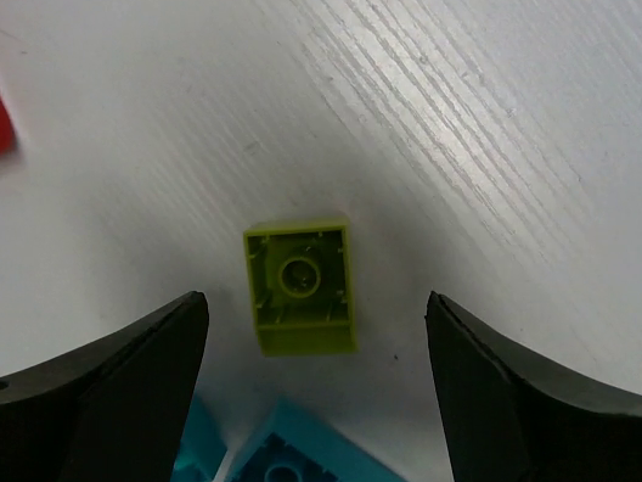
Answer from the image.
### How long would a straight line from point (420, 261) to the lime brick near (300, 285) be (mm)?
approx 44 mm

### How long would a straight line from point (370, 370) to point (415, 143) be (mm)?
approx 83 mm

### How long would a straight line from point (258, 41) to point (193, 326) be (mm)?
approx 92 mm

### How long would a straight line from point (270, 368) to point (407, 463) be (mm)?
approx 65 mm

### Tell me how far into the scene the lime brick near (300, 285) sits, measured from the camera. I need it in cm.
It's roughly 15 cm from the lens.

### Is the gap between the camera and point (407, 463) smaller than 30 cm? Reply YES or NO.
YES

